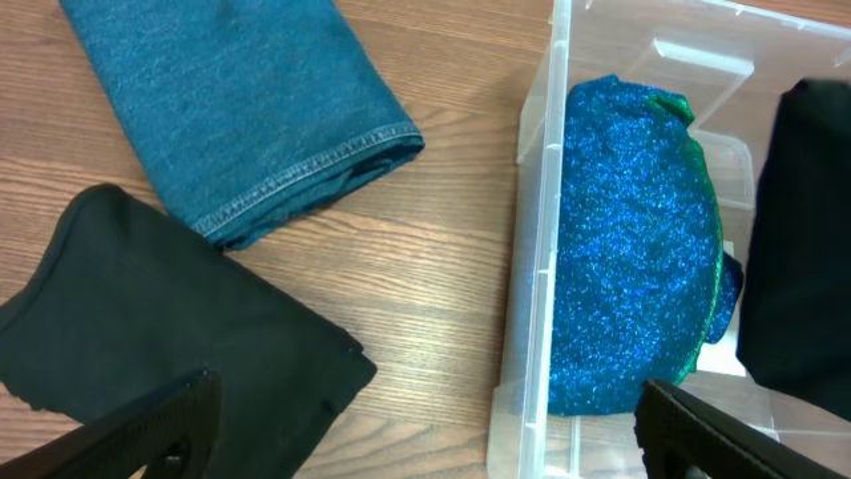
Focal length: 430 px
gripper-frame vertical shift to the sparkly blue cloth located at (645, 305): Down 10.5 cm.
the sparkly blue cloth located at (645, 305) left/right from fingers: Right 15.7 cm.
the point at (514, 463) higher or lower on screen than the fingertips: Lower.
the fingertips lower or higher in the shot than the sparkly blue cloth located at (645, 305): Lower.
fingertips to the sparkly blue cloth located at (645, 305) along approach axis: 18.6 cm.
